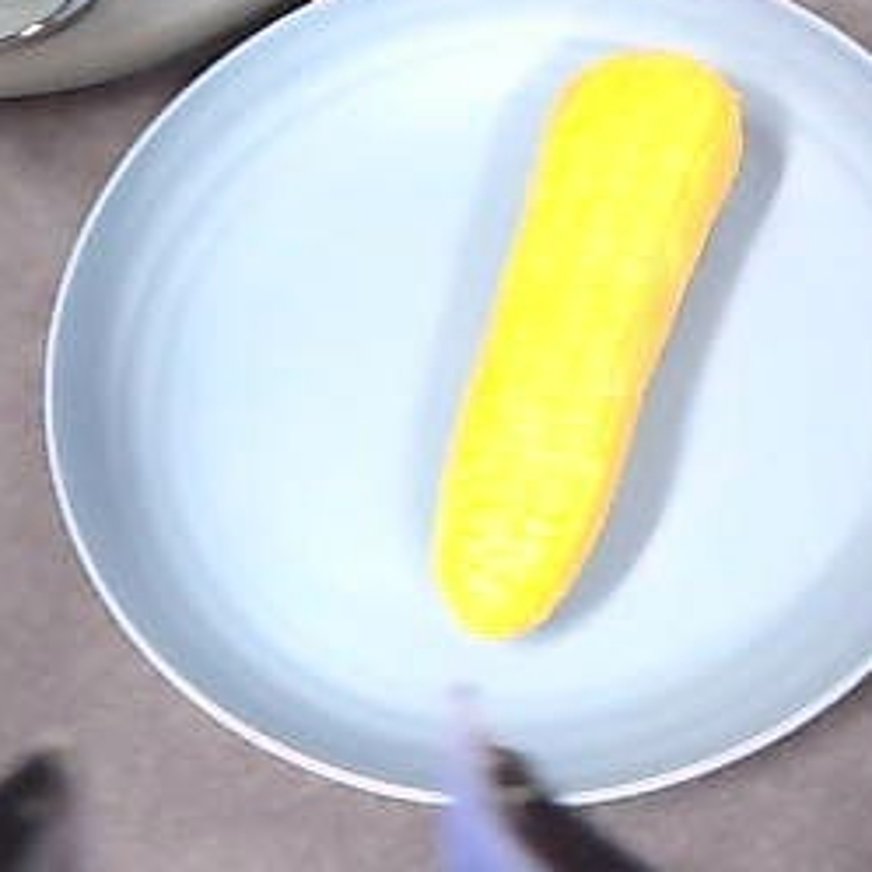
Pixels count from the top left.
Grasp planning: width of the corn in mm?
~33 millimeters
Work out how long the corn is. (Unit: mm)
~131 millimeters
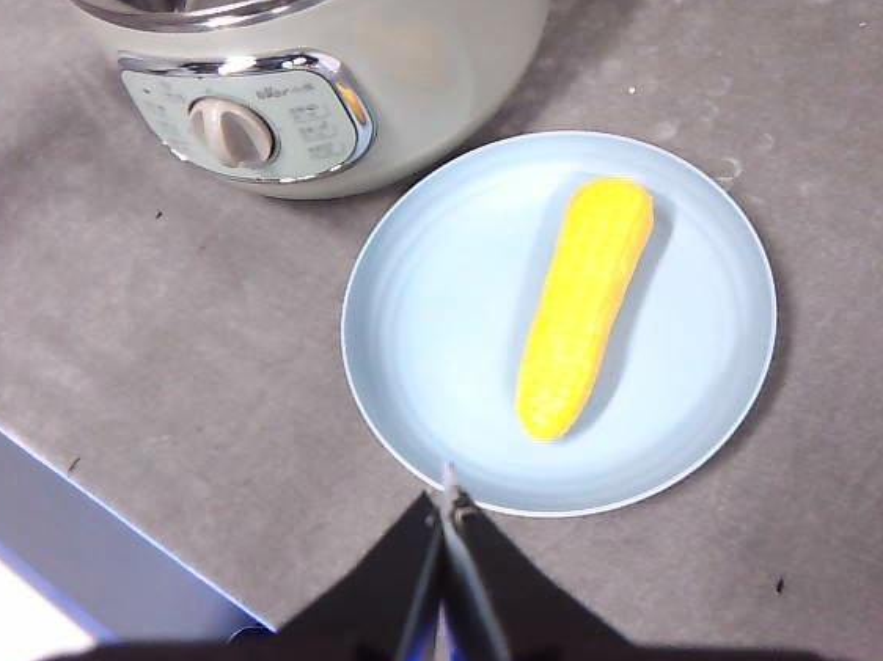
Grasp planning: width of the light-blue plate in mm?
~198 millimeters
